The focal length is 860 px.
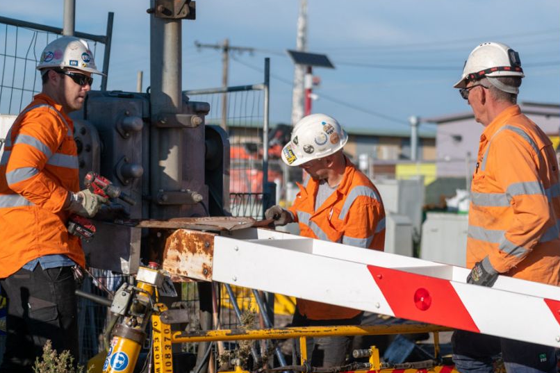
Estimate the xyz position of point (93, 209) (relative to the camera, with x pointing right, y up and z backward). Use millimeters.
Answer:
(-928, -114, -4265)

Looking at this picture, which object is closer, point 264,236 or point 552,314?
point 552,314

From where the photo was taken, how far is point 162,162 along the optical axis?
5233 mm

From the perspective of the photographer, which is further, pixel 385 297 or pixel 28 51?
pixel 28 51

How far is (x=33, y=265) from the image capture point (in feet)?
14.0

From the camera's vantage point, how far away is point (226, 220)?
4641 mm

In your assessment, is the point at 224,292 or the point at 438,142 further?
the point at 438,142

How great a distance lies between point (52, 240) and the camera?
4285 millimetres

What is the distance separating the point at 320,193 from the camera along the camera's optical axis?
527cm

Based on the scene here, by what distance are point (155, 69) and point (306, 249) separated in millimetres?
1531

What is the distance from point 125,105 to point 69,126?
0.59 meters

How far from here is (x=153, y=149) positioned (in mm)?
5228

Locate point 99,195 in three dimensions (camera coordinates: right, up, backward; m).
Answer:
(-0.91, -0.05, -4.32)

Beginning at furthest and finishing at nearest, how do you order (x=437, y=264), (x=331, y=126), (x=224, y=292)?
(x=224, y=292), (x=331, y=126), (x=437, y=264)

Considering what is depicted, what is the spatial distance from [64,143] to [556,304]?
2.52m

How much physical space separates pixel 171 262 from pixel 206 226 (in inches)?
10.1

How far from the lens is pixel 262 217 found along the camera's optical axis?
22.6 ft

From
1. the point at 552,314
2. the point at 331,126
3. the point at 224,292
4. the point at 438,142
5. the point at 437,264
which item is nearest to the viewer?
the point at 552,314

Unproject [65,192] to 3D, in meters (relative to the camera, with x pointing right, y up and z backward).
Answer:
(-1.06, -0.03, -4.26)

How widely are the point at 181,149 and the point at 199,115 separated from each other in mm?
247

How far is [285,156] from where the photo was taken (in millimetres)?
5306

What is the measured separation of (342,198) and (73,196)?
1.62 metres

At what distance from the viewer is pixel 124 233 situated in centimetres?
444
